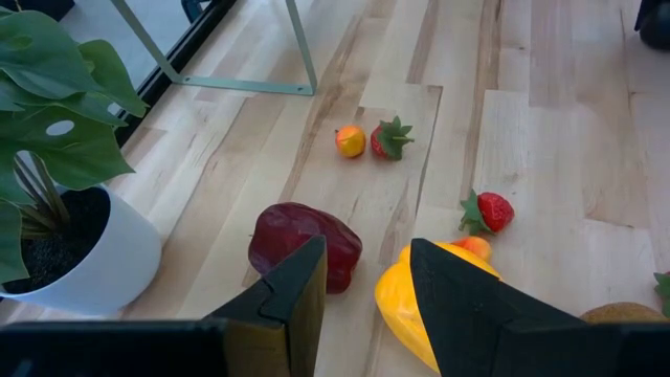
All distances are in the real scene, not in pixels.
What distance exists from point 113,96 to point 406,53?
1.072 ft

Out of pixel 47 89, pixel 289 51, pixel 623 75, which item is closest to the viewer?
pixel 47 89

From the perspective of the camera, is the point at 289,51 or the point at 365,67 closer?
the point at 365,67

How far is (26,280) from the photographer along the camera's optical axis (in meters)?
0.237

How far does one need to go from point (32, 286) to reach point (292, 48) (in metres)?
0.376

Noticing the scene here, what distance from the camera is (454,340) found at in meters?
0.075

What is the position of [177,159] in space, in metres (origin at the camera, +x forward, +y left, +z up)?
(0.383, 0.182, 0.036)

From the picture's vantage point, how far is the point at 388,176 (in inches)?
12.73

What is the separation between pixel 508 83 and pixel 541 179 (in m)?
0.126

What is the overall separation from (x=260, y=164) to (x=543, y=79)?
0.314 meters

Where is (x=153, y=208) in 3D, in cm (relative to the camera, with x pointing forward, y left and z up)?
(34.9, 19.1, -1.8)

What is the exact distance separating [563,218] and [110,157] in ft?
1.072

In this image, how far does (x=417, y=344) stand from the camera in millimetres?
192

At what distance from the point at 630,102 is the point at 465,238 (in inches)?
8.71

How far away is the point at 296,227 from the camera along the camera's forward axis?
0.793 feet

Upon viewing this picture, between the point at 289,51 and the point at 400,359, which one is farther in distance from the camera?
the point at 289,51

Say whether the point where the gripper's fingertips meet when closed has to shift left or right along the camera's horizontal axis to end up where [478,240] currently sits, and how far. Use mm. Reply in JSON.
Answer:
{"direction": "right", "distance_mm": 94}

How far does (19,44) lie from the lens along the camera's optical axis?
0.167 m

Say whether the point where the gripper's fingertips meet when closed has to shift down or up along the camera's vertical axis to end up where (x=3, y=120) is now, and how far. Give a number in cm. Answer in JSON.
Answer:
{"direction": "up", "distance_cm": 5.2}

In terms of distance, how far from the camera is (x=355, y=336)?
9.90 inches

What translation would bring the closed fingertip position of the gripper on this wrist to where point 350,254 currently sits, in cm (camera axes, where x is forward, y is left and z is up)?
(13.5, 0.1, -2.7)

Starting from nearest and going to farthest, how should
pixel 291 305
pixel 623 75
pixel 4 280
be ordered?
pixel 291 305
pixel 4 280
pixel 623 75

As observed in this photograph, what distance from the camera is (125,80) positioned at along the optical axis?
0.223 metres

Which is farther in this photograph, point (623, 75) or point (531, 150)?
point (623, 75)

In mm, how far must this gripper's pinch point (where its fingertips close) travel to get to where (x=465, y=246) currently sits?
162

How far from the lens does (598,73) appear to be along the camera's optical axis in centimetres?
34.8

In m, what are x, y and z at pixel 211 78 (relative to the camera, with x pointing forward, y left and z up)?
(0.454, 0.170, 0.153)
